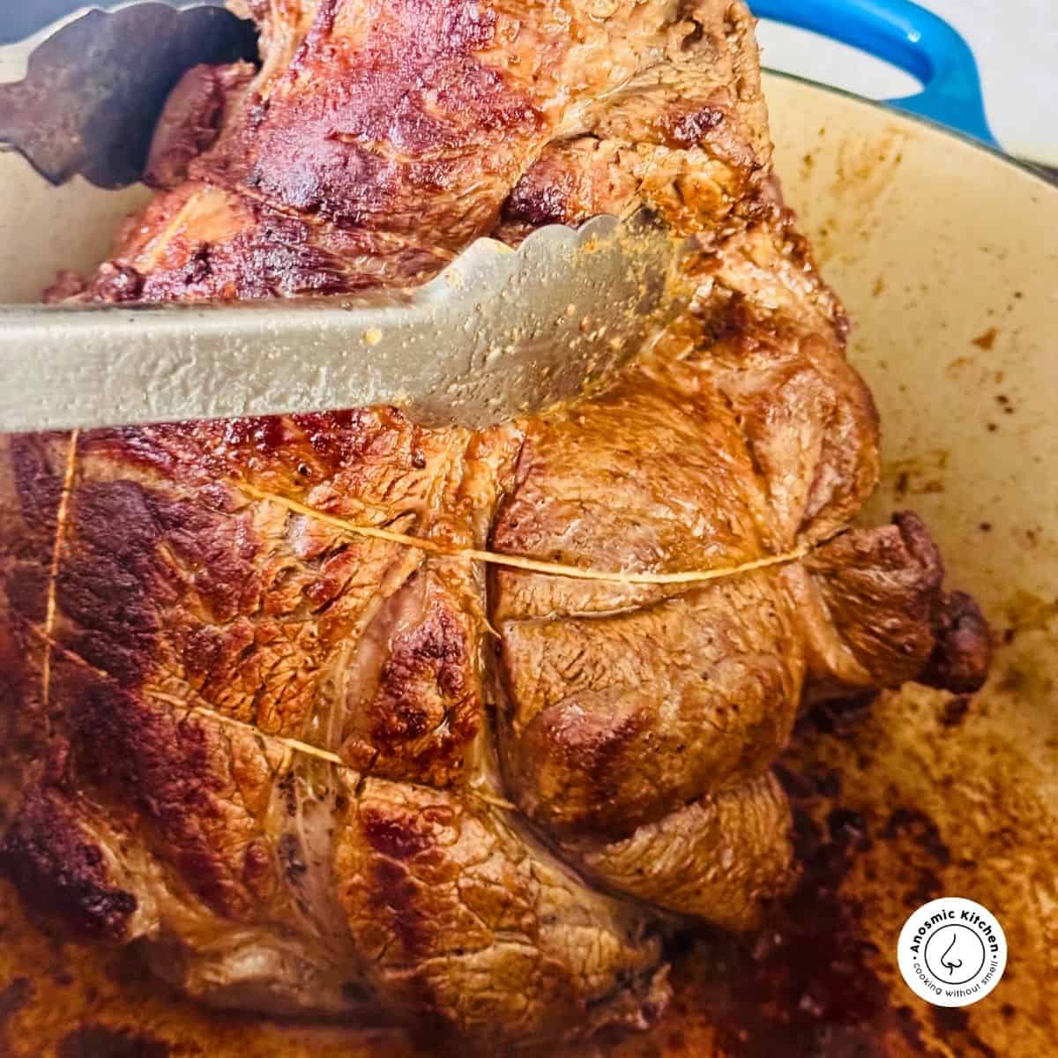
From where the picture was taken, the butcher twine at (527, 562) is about 328 mm away.
